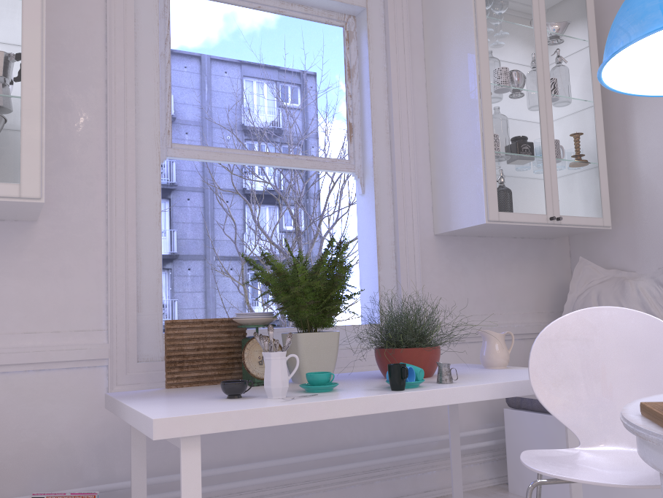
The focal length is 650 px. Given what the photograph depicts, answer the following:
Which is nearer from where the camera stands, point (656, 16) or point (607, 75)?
point (656, 16)

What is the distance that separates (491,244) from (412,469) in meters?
1.21

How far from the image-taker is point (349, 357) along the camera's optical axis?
9.58 feet

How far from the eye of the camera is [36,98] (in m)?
2.07

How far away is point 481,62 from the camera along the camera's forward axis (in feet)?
9.71

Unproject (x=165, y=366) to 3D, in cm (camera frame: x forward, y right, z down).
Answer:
(225, -58, 41)

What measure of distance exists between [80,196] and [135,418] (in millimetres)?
1093

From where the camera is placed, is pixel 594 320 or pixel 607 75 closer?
pixel 607 75

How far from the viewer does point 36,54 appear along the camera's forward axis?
2080 mm

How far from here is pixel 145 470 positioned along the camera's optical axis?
7.06 ft

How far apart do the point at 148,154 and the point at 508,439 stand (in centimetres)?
206

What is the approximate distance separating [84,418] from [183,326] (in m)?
0.54

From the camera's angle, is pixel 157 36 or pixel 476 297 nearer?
pixel 157 36

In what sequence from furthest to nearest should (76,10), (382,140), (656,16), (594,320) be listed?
(382,140) → (76,10) → (594,320) → (656,16)

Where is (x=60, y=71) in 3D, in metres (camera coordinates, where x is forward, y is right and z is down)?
(2.49, -1.03, -0.68)

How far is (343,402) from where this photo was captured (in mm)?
1756

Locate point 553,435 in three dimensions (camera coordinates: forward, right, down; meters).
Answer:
(2.76, 0.96, 0.80)

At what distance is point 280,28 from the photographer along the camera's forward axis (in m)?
3.12

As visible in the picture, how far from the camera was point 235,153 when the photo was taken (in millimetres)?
2921

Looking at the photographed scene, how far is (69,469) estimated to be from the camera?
2.34 metres

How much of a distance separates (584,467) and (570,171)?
1.85 m

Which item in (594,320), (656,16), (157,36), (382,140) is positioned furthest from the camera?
(382,140)

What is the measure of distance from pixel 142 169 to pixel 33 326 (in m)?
0.73
